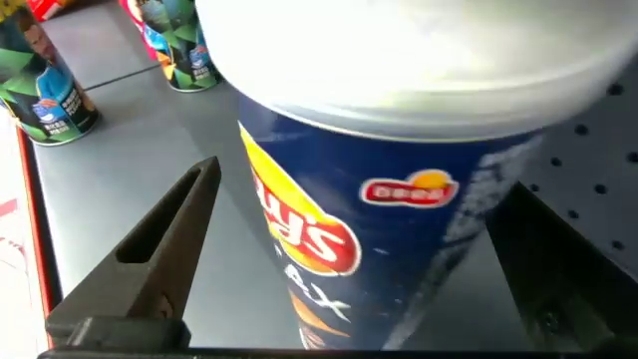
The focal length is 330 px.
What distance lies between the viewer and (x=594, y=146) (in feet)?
0.581

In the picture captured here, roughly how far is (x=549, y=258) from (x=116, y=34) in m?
0.590

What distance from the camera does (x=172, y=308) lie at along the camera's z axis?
0.086 metres

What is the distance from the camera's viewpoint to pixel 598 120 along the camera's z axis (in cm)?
17.0

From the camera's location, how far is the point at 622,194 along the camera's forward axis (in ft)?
0.574

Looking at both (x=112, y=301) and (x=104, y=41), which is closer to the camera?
(x=112, y=301)

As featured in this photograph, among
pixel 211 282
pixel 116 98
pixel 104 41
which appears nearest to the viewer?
pixel 211 282

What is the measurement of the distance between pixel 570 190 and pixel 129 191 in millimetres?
332

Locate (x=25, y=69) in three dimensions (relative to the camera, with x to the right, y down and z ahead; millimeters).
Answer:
(-247, -94, 275)

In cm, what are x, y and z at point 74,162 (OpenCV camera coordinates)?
(-23.5, -1.8, 31.3)

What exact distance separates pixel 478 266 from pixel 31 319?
0.313 meters

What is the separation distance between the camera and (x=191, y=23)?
0.326m

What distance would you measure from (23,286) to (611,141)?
0.384m

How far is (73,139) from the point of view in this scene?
331 mm

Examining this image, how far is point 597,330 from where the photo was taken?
0.216ft

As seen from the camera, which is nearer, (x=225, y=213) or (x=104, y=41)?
(x=225, y=213)

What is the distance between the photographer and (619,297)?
0.225 ft

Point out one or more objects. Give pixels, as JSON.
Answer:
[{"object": "can", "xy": [329, 239]}]
